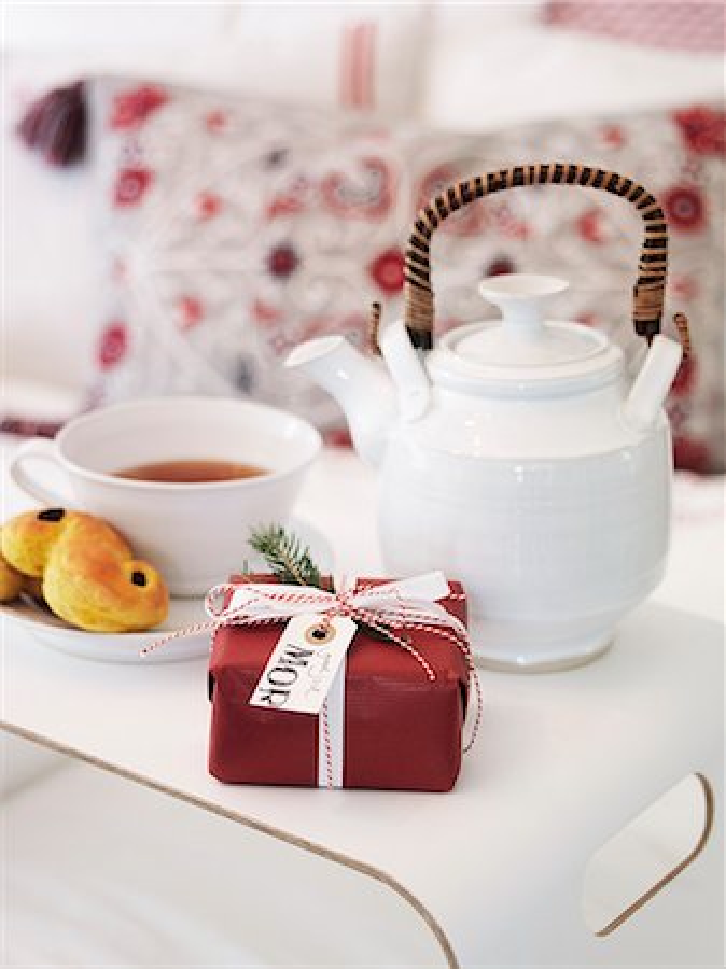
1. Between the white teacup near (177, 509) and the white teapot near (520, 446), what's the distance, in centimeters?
approximately 18.3 cm
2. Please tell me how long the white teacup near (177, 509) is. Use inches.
approximately 5.8 in
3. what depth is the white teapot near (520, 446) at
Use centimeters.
approximately 106.8 cm
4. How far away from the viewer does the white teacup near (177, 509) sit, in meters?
approximately 1.139 m
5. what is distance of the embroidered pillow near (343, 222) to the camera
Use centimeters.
approximately 159.5 cm
